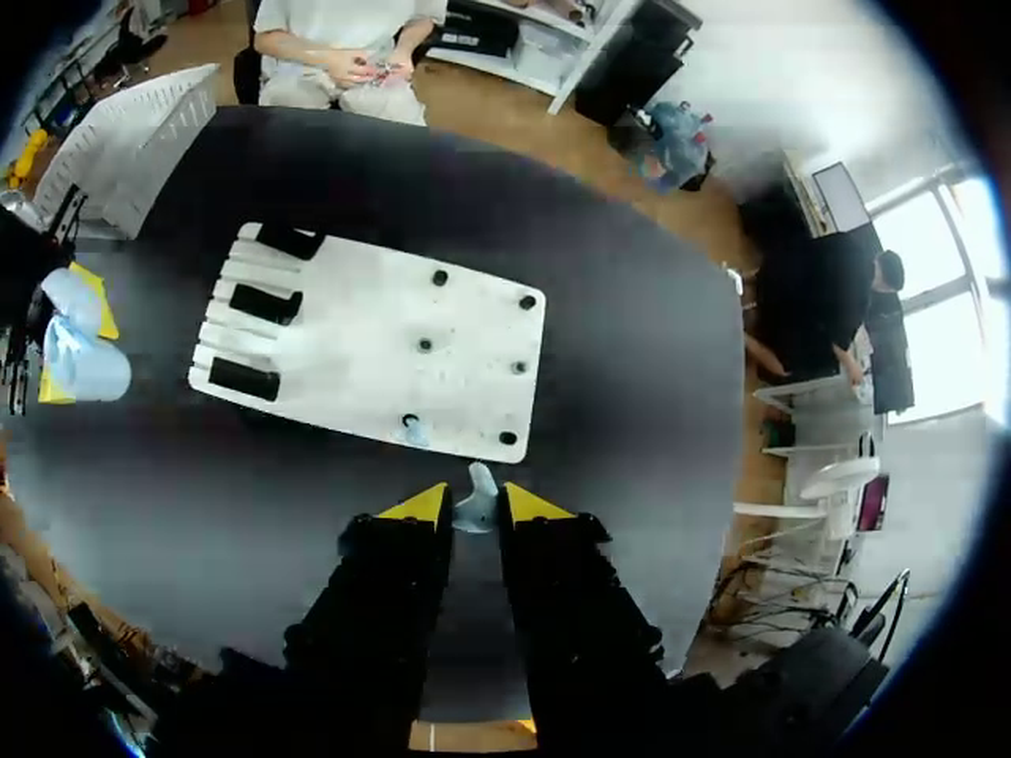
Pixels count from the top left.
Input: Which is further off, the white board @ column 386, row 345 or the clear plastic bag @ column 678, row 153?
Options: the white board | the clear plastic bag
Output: the clear plastic bag
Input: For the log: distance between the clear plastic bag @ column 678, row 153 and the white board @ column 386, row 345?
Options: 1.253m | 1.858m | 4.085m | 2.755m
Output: 1.858m
